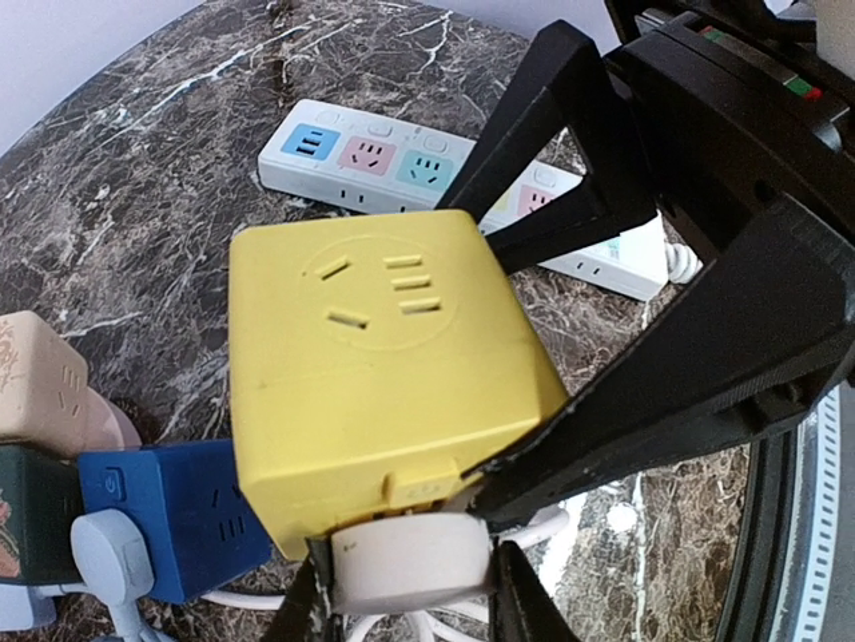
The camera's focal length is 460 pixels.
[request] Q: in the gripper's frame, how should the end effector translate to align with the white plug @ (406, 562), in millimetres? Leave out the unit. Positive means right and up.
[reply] [-4, 19]
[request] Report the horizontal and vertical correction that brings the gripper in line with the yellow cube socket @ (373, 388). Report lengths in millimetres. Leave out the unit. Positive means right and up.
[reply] [-9, 47]
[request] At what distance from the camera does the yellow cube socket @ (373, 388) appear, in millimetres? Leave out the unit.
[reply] 73
